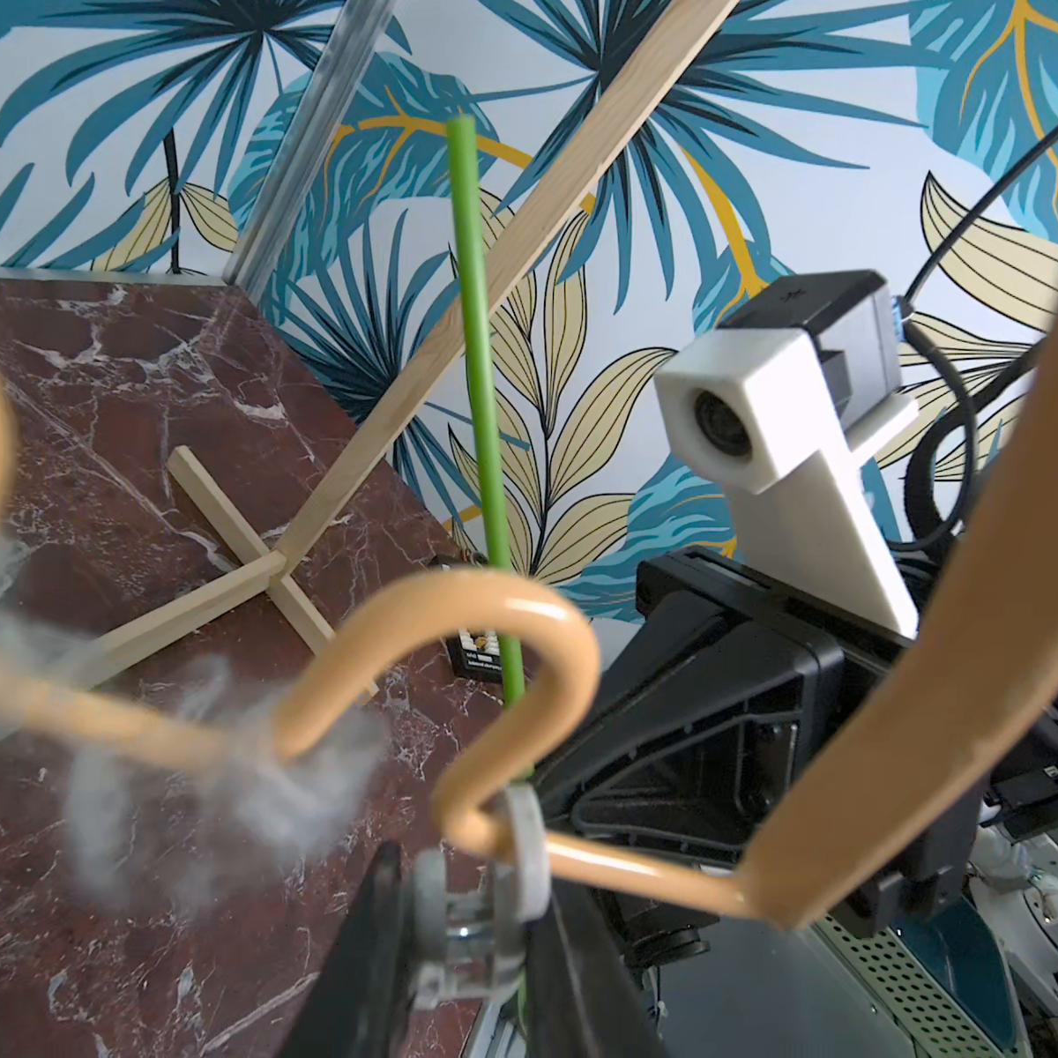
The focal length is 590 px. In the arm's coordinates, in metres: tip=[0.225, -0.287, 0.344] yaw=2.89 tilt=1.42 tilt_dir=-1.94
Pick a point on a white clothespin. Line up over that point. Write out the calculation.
White clothespin: at (481, 904)
Spot straight below the gripper: below the image
Gap right in the image: about -0.005 m
Gap up in the image: about -0.010 m (measured parallel to the ground, though from here the point appears above the landing spot)
Image right, in the arm's axes = (cos(yaw), sin(yaw)) = (cos(2.89), sin(2.89)) = (-0.969, 0.249)
Image up, in the arm's axes = (-sin(yaw), cos(yaw)) = (-0.249, -0.969)
Move = gap right * image right + gap up * image up = -0.005 * (-0.969, 0.249) + (-0.010) * (-0.249, -0.969) = (0.007, 0.008) m
Goal = tip + move = (0.225, -0.287) + (0.007, 0.008) = (0.232, -0.279) m
Length of the move = sqrt(0.007^2 + 0.008^2) = 0.011 m
Lined up before moving (within 0.02 m)? 0.011 < 0.02, so yes
